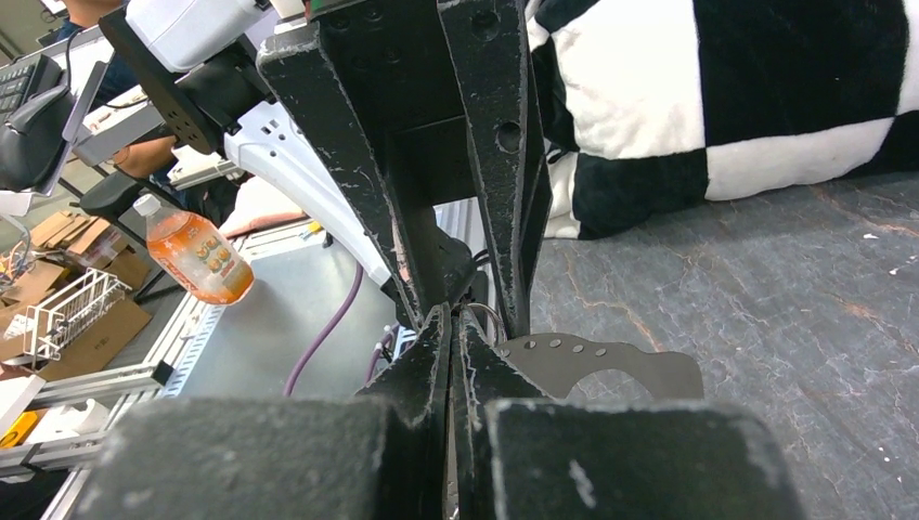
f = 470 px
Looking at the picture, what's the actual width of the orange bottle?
around 10 cm
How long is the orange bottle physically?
around 20 cm
